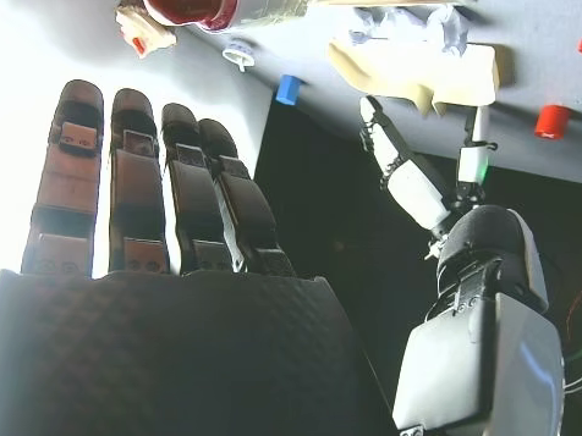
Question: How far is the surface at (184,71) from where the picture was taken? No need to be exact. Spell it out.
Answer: fifty-one centimetres

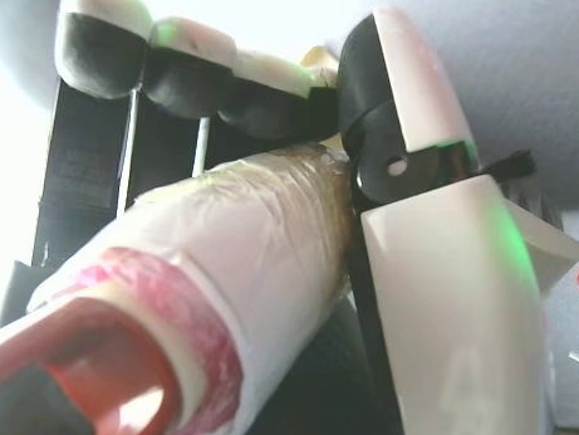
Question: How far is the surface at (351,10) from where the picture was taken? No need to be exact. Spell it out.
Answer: nineteen centimetres

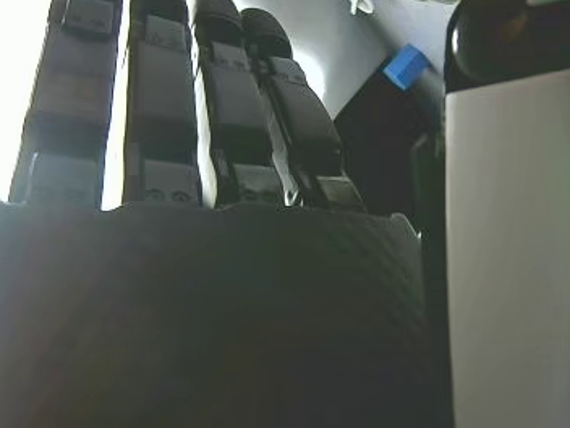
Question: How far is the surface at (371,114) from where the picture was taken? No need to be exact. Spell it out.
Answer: sixty-six centimetres

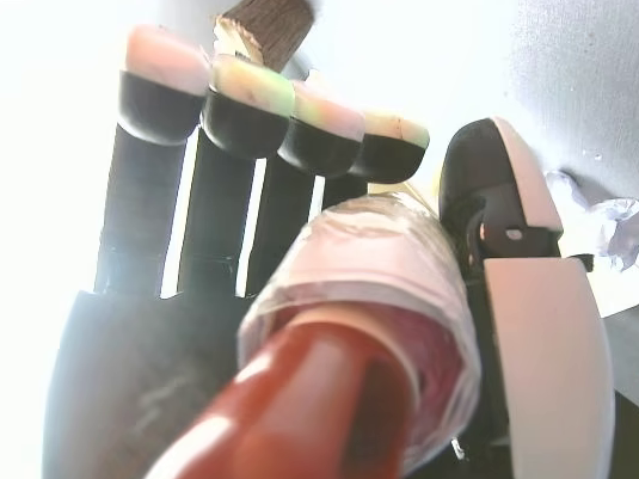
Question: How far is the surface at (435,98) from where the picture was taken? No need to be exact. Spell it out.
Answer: twenty-six centimetres

